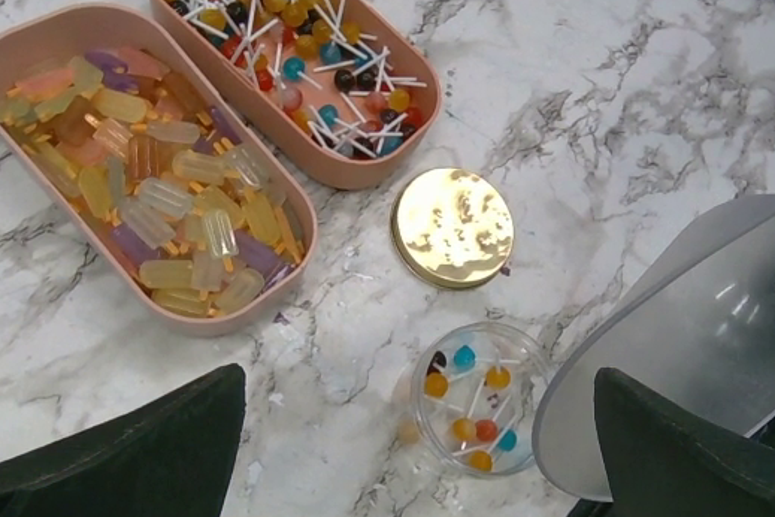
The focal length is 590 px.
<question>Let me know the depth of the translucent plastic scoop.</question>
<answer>about 17.9 centimeters</answer>
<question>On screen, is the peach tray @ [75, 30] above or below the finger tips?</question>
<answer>above</answer>
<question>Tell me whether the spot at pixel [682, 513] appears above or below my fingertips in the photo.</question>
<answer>below</answer>
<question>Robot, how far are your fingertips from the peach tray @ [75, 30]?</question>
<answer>about 30.9 centimeters</answer>
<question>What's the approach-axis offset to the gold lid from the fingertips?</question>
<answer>about 20.5 centimeters</answer>
